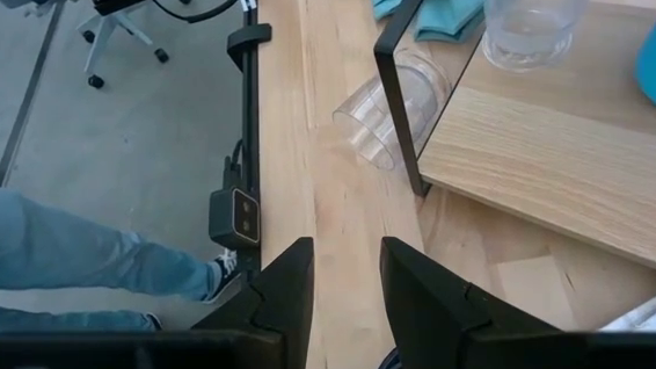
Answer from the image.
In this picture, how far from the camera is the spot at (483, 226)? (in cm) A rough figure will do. 31
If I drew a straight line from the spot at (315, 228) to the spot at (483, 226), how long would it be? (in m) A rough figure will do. 0.15
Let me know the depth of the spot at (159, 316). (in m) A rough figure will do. 1.30
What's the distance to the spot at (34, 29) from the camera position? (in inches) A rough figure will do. 97
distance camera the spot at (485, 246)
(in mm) 305
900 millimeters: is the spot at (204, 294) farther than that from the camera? yes
